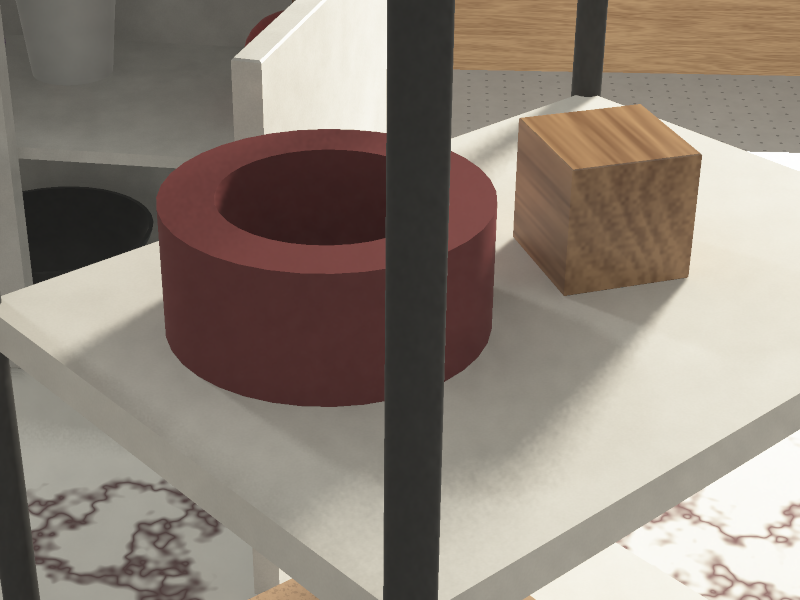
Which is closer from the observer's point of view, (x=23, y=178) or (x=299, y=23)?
(x=299, y=23)

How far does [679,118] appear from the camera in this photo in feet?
12.587

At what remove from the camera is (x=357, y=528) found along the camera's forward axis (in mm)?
438

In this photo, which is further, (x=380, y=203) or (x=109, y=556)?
(x=109, y=556)

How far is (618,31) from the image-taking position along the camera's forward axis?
406.0cm

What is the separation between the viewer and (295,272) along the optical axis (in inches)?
18.55

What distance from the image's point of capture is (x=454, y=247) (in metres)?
0.487

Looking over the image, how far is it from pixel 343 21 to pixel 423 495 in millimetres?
439

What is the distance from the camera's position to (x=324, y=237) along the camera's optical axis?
0.571m

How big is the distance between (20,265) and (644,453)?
586mm

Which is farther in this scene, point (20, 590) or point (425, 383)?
point (20, 590)

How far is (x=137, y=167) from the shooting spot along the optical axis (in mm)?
1159

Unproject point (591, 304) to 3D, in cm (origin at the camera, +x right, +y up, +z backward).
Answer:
(6.9, -0.2, -55.5)

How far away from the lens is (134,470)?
35.77 inches

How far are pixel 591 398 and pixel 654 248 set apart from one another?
0.281ft

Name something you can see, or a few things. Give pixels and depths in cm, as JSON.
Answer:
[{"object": "bowl", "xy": [81, 228], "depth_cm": 115.0}]

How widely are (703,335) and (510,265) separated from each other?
3.21 inches

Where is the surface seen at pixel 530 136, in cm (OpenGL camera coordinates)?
(4.8, 6.0, -56.9)
